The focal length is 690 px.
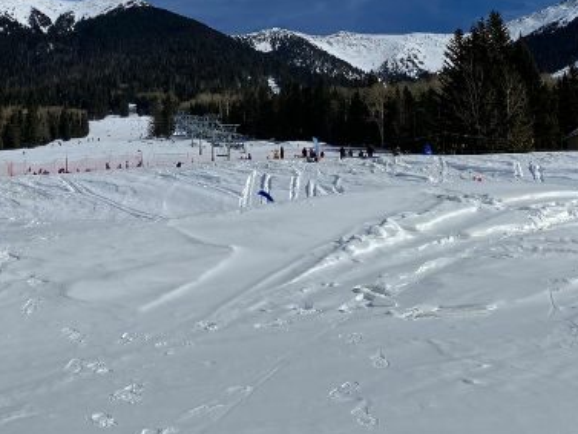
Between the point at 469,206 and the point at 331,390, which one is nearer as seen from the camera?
the point at 331,390

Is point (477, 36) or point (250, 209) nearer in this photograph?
point (250, 209)

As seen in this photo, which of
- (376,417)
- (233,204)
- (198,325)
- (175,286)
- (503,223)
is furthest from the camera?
(233,204)

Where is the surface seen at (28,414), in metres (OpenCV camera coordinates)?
(-2.67, 2.02, 6.91)

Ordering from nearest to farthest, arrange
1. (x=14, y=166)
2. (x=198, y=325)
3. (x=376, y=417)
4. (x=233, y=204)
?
1. (x=376, y=417)
2. (x=198, y=325)
3. (x=233, y=204)
4. (x=14, y=166)

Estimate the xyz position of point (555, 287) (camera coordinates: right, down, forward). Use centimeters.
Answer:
(385, 101, 1088)

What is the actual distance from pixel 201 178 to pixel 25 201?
8450mm

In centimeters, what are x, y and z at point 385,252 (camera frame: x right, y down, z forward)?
(176, 64, 1343)

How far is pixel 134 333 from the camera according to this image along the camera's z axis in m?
9.68

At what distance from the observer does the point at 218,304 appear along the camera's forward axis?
10.9 m

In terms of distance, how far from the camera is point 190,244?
46.0 feet

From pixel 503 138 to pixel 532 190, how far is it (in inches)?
1104

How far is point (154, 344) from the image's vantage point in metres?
9.15

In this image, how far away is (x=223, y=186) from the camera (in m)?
31.4

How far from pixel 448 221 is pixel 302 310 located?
5.96 m

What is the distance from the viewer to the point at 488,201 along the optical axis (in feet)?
55.1

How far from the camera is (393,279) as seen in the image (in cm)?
1175

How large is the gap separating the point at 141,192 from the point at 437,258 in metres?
21.2

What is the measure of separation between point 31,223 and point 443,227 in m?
17.6

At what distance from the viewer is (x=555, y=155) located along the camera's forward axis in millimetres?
32210

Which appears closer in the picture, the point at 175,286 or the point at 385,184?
the point at 175,286

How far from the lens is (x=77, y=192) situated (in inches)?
1282

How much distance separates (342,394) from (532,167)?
25.4m
